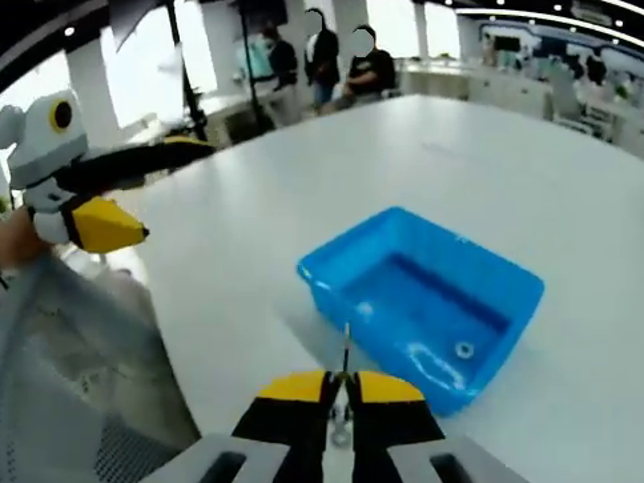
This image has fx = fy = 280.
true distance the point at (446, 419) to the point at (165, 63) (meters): 1.098
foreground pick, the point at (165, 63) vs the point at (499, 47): point at (165, 63)
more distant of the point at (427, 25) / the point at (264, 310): point at (427, 25)
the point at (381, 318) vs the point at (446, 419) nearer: point at (446, 419)
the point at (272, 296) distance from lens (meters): 0.281
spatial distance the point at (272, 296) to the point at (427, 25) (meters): 6.679
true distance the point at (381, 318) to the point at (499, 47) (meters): 5.820
